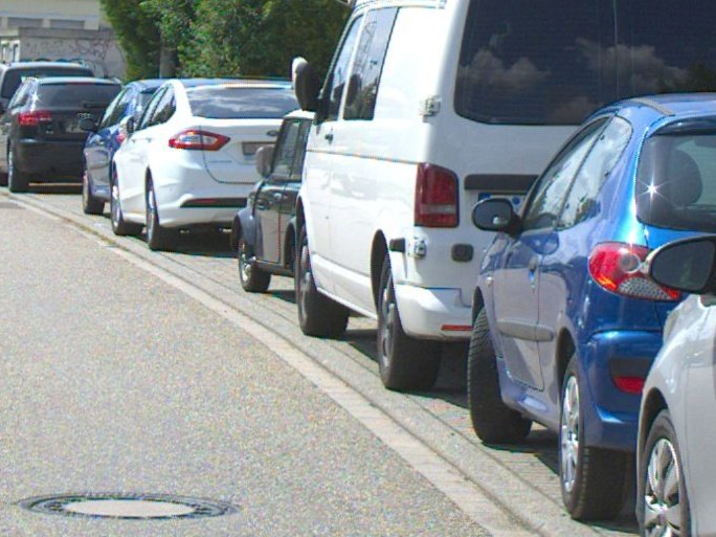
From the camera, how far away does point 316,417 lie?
1578 cm

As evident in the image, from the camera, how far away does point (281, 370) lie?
18122 mm

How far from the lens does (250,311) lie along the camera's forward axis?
22334 millimetres

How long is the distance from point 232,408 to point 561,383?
9.47 feet

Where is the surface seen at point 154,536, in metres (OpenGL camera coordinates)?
(-0.66, -0.87, -11.68)

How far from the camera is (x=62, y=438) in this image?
14656 mm

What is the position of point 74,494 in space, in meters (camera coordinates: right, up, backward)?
(-1.01, -0.80, -12.77)

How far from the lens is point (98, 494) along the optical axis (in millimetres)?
12784

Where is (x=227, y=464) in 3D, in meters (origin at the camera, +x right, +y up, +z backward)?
(-0.50, -0.75, -13.79)

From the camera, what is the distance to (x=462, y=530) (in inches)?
476

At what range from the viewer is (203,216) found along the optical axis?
29621 millimetres

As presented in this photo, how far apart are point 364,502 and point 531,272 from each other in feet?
5.32

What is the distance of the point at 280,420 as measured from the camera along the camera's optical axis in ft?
51.0

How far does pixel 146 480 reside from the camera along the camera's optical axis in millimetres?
13225

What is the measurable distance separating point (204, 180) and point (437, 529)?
57.9ft
